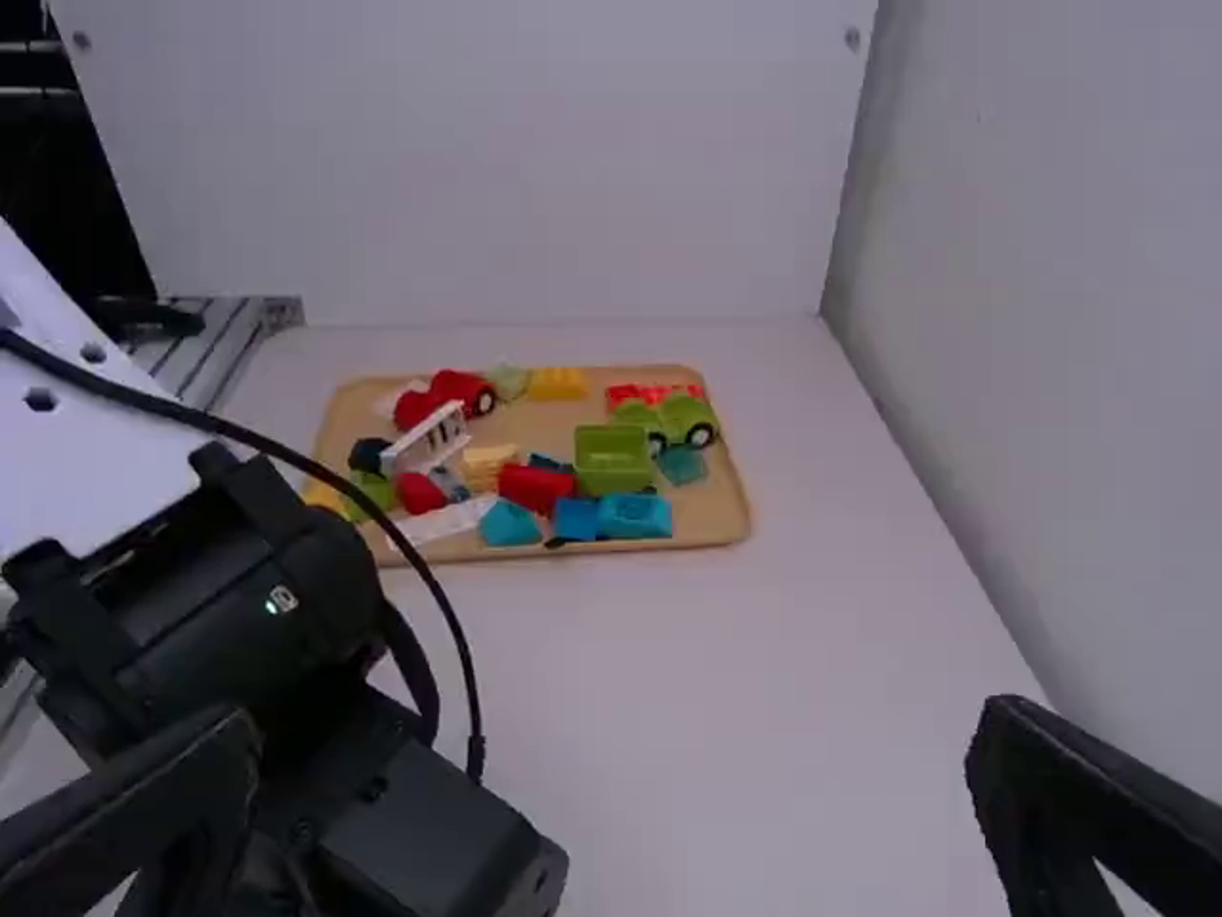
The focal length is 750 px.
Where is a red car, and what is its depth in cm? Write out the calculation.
Pixel: (472, 390)
Edge pixels: (395, 406), (491, 386)
Span in pixels = sqrt((491 - 395)^2 + (406 - 386)^2) = 98 px
Real span ≈ 9.2 cm
Depth = focal length * real span / span in pixels = 750 * 9.2 / 98 = 70.4 cm
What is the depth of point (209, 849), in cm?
8.4
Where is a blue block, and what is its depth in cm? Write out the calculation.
Pixel: (625, 514)
Edge pixels: (598, 515), (671, 515)
Span in pixels = 671 - 598 = 73 px
Real span ≈ 5.9 cm
Depth = focal length * real span / span in pixels = 750 * 5.9 / 73 = 60.6 cm
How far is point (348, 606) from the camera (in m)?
0.21
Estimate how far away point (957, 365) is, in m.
0.66
